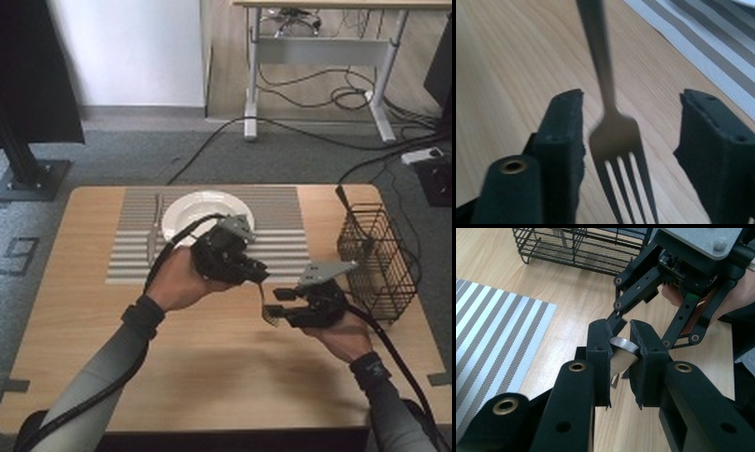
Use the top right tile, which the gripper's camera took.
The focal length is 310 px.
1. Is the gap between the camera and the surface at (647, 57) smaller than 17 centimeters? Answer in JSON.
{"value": false}
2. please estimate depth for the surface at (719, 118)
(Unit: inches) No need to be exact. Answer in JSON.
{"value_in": 3}
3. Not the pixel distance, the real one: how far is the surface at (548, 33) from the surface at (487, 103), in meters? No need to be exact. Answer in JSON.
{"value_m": 0.09}
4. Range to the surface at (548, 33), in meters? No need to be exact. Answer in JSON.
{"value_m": 0.28}
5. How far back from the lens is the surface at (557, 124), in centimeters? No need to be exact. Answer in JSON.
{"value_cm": 8}
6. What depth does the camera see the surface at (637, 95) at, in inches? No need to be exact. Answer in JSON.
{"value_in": 9}
